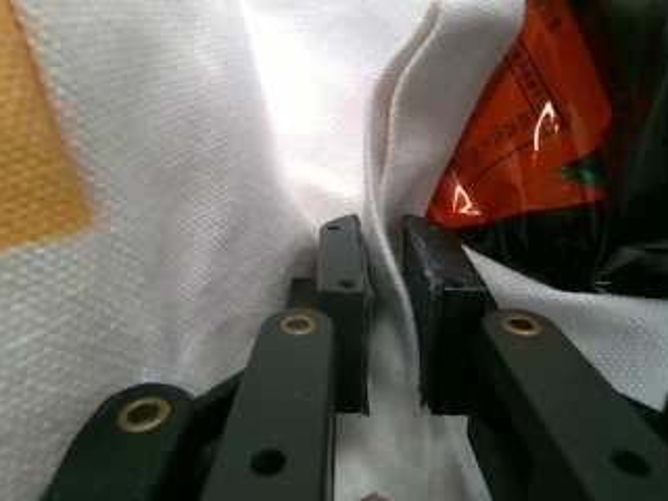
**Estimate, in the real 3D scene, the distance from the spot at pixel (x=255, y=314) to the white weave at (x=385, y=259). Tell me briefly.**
Best guess: 3cm.

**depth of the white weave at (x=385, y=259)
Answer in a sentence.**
I'd say 10cm.

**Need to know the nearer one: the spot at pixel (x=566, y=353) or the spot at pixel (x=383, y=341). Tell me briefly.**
Should be the spot at pixel (x=566, y=353).

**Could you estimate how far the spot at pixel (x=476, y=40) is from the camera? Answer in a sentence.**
It's 9cm away.

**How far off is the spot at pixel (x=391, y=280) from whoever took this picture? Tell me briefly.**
10cm from the camera.

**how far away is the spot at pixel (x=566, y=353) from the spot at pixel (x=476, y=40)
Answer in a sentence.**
That's roughly 7cm.

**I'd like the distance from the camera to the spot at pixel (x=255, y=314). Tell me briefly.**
Around 9cm.

